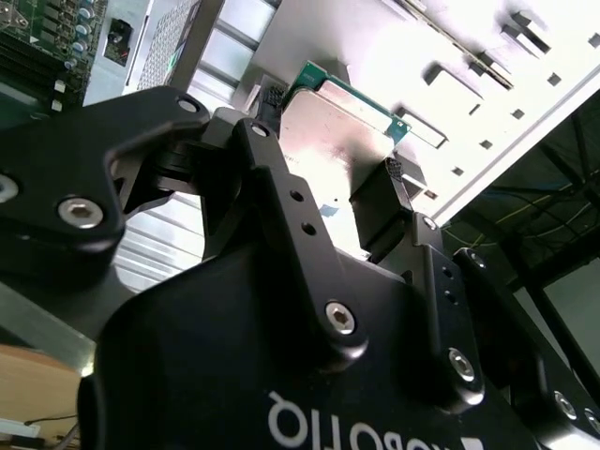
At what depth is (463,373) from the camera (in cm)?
7.5

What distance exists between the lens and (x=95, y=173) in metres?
0.071

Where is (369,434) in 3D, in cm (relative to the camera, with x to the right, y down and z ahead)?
(1.2, 3.6, 6.3)

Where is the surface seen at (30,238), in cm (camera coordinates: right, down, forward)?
(-4.1, 0.2, 5.6)

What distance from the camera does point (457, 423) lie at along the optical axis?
2.93 inches

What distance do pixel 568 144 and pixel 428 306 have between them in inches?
60.79

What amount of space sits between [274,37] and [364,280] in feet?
0.934

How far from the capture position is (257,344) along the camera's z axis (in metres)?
0.066

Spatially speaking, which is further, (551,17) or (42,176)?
(551,17)

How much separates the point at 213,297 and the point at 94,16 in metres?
0.324

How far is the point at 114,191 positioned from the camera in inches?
2.78

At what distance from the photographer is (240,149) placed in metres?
0.106

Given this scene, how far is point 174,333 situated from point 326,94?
110 mm

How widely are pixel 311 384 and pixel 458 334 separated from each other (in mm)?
40

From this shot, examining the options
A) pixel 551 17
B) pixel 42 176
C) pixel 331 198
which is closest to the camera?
pixel 42 176

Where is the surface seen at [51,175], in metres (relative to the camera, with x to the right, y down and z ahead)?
(-0.044, -0.009, 0.066)

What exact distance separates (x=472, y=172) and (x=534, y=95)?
3.75 inches

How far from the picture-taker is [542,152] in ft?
4.243

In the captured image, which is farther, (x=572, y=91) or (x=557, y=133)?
(x=557, y=133)

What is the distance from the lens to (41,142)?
7.1 cm

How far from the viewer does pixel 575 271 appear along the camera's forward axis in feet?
4.169

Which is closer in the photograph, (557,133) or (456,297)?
(456,297)

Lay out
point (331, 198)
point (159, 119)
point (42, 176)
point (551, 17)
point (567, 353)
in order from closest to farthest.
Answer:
point (42, 176) → point (159, 119) → point (331, 198) → point (551, 17) → point (567, 353)
